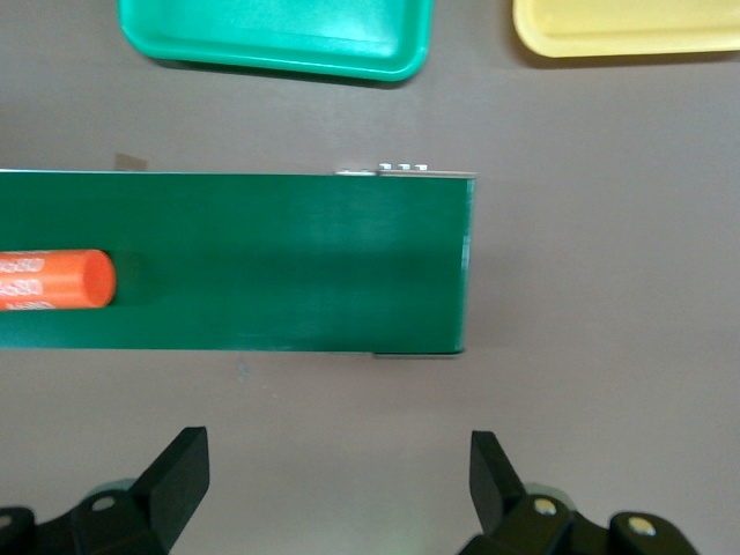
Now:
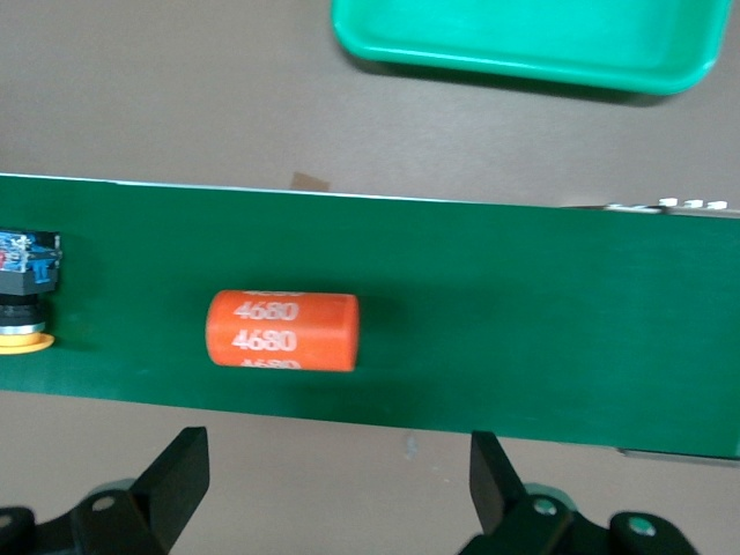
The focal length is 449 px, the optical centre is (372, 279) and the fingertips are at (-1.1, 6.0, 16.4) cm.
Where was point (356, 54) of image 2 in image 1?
[145, 53]
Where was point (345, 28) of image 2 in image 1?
[131, 30]
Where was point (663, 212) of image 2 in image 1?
[376, 174]
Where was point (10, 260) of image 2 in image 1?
out of view
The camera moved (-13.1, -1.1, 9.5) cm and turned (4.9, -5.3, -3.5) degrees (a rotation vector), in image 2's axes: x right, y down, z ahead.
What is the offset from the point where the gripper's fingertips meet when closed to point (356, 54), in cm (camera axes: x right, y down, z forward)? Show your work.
Same point in image 1: (145, 53)
Lens distortion: small
With the camera's turn undone = (145, 53) rotated by (-4.9, 5.3, 3.5) degrees = (214, 96)
Shift in x = 214 - 356 = -142 px
Pixels from centre = 214 - 372 = -158 px
Depth = (focal length * move right - pixels from centre * move ahead) / shift = (449 * (-13.1) - (-158) * 9.5) / (-142) = (-5881.9 - (-1501)) / (-142) = -4380.9 / (-142) = 30.9 cm
Right of the camera = (x - centre x) * depth / focal length = (356 - 372) * 30.9 / 449 = -1.1 cm
Down from the camera = (y - centre y) * depth / focal length = (54 - 279) * 30.9 / 449 = -15.5 cm
Offset = (right, down, depth) - fingertips = (-1.1, -15.5, 30.9) - (-1.1, 6.0, 16.4) = (0.0, -21.5, 14.5) cm
Would the fingertips close on that exact spot? no
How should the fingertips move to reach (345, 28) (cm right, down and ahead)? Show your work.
Same point in image 1: (131, 30)
Lens distortion: small
With the camera's turn undone = (131, 30) rotated by (-4.9, 5.3, 3.5) degrees = (204, 75)
Shift in x = 204 - 345 = -141 px
Pixels from centre = 204 - 372 = -168 px
Depth = (focal length * move right - pixels from centre * move ahead) / shift = (449 * (-13.1) - (-168) * 9.5) / (-141) = (-5881.9 - (-1596)) / (-141) = -4285.9 / (-141) = 30.4 cm
Right of the camera ≈ -1.9 cm
Down from the camera ≈ -17.2 cm
Offset = (right, down, depth) - fingertips = (-1.9, -17.2, 30.4) - (-1.1, 6.0, 16.4) = (-0.8, -23.2, 14.0) cm
Would the fingertips close on that exact spot? no
